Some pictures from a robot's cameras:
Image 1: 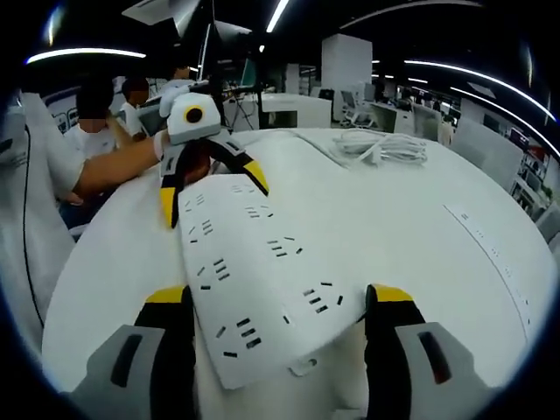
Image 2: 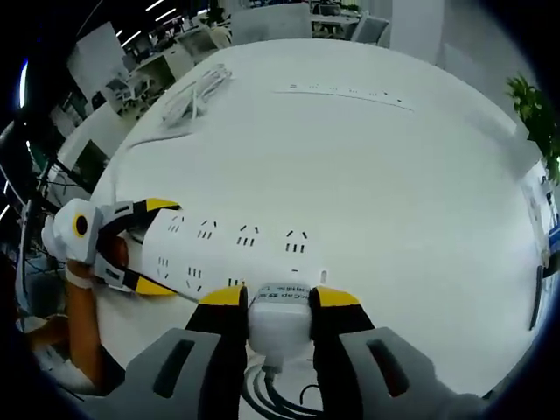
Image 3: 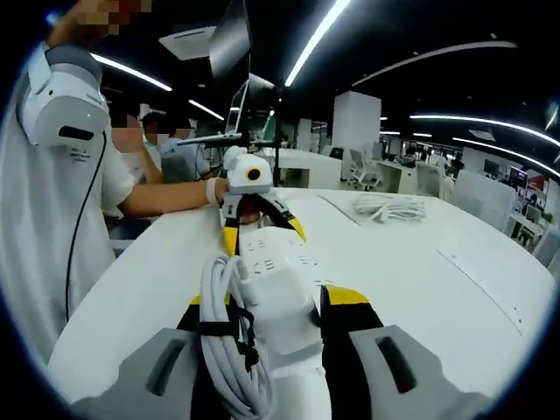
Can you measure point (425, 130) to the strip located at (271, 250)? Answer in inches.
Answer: approximately 234.2 inches
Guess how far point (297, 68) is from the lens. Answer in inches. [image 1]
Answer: approximately 153.5 inches
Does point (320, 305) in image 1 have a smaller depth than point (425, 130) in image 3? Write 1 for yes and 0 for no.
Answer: 1
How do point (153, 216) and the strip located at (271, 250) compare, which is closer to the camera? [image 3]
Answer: the strip located at (271, 250)
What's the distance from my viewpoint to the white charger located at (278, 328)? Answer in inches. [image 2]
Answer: approximately 3.3 inches
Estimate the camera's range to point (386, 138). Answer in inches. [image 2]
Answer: approximately 9.3 inches
